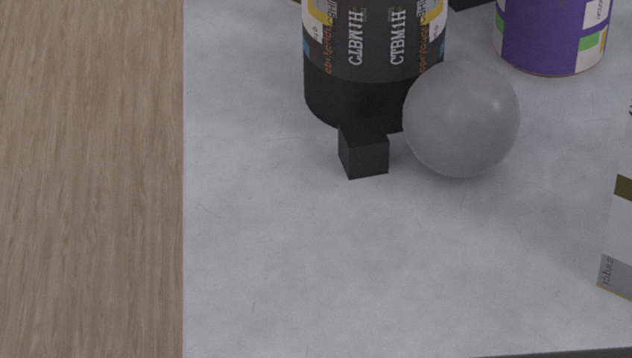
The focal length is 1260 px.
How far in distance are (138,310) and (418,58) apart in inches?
48.30

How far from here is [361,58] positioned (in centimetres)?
73.6

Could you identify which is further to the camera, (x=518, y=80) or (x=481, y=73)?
(x=518, y=80)

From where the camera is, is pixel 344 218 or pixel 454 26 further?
pixel 454 26

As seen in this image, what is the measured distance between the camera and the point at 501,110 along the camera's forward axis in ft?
2.300

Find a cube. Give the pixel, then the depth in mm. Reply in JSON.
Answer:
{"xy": [363, 148], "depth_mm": 728}

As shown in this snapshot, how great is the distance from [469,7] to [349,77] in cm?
16.6

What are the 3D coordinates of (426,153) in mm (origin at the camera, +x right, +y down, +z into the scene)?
(63, -15, 712)

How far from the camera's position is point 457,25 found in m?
0.861

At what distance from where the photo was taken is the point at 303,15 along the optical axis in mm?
754

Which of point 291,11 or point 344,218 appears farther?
point 291,11

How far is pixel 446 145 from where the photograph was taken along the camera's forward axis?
70.2cm

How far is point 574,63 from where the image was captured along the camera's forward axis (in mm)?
804

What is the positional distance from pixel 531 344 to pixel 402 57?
0.628 ft

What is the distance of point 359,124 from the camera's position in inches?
29.19

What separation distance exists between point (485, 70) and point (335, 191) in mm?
111

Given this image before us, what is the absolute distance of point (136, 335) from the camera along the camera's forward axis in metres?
1.857

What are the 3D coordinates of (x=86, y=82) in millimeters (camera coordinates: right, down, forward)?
(-426, -179, 2331)
